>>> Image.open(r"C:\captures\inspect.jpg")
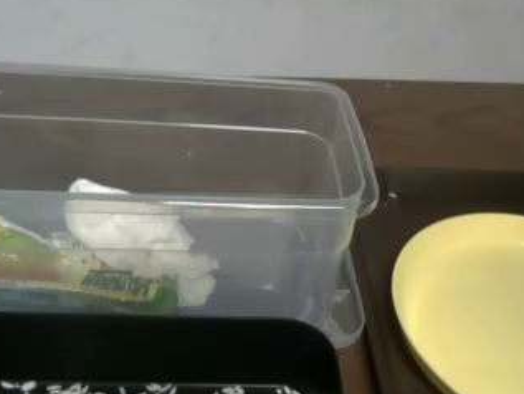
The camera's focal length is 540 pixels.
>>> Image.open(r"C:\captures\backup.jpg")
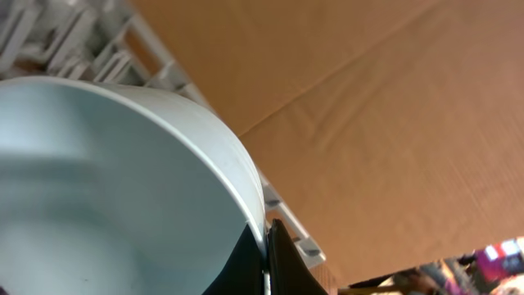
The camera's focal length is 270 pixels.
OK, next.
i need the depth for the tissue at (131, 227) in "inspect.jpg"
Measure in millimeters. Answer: 244 millimeters
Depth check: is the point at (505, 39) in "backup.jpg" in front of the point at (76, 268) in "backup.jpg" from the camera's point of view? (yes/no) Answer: no
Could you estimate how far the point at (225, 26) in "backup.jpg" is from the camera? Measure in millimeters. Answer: 381 millimeters
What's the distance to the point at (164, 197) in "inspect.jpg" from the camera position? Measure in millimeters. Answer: 235 millimeters
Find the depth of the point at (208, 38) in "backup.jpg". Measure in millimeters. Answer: 392 millimeters
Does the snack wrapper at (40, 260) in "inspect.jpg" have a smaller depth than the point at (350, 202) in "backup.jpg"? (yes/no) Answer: yes
